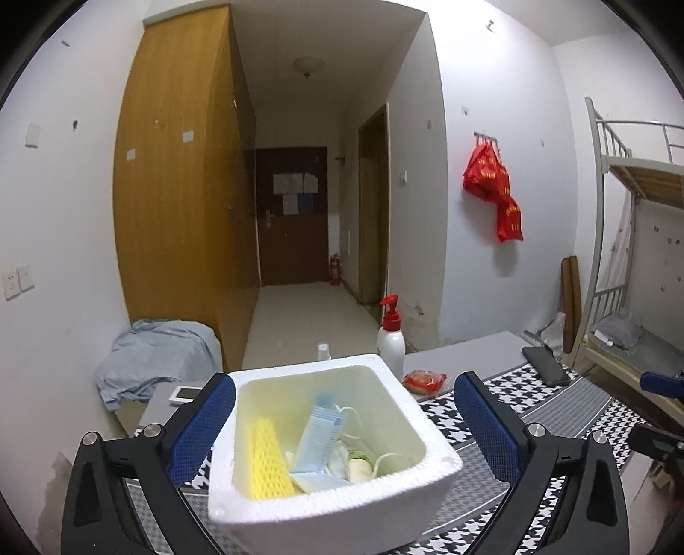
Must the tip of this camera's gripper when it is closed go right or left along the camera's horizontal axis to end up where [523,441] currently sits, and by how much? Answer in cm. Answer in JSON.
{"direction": "right", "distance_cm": 5.7}

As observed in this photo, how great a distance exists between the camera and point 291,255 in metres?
3.80

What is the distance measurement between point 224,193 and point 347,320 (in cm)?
167.5

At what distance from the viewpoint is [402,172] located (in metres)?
1.75

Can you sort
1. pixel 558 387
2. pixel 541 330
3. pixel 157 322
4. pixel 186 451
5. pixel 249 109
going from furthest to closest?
pixel 249 109
pixel 541 330
pixel 157 322
pixel 558 387
pixel 186 451

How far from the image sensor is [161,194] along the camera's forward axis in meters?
1.03

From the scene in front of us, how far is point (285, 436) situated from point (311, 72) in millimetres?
2912

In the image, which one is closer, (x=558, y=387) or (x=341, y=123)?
(x=558, y=387)

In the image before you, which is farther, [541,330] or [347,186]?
[347,186]

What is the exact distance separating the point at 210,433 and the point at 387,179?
2.23 meters

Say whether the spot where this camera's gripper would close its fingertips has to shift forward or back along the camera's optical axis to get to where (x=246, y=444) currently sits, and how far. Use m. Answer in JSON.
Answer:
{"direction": "forward", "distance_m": 0.066}

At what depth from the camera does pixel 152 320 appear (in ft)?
3.92

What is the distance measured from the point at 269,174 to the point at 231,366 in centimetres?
289.1

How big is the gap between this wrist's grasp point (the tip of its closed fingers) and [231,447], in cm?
12.2

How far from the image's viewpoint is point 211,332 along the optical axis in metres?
1.26

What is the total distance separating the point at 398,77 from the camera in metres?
1.49

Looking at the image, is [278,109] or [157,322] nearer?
[157,322]

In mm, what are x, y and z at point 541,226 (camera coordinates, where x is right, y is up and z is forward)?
(1477, 531, 1505)

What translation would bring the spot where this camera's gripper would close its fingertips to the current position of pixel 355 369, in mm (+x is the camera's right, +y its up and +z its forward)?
(12, -44, 149)

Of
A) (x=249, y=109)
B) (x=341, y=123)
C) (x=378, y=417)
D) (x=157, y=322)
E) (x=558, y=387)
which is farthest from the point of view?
(x=341, y=123)

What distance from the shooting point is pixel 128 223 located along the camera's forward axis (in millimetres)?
1013

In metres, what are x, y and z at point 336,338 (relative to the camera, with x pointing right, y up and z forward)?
(-0.068, -0.366, 2.295)

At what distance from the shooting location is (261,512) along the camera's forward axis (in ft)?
0.37

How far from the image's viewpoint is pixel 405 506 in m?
0.14

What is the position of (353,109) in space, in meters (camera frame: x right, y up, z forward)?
(0.118, 2.282, 2.598)

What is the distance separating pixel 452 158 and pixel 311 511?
60.78 inches
